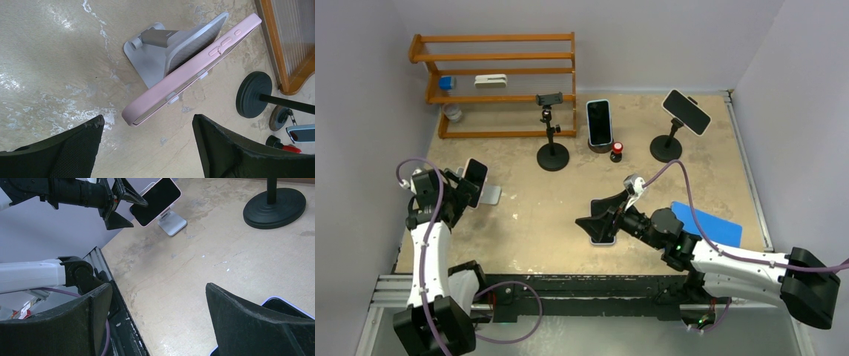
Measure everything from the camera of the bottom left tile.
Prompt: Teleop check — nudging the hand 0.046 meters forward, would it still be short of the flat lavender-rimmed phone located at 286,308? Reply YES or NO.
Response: NO.

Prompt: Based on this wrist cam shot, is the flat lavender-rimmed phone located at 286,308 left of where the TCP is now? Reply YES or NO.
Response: NO.

